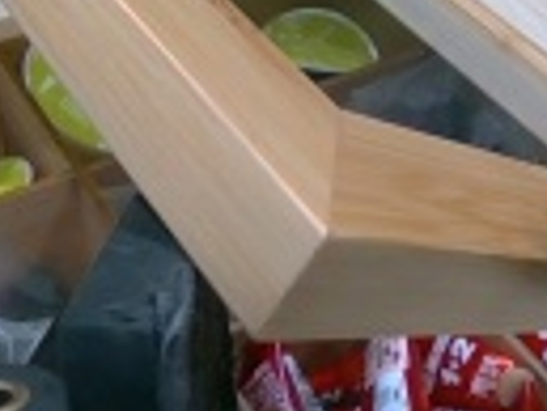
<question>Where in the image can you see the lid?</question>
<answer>(x=129, y=31)</answer>
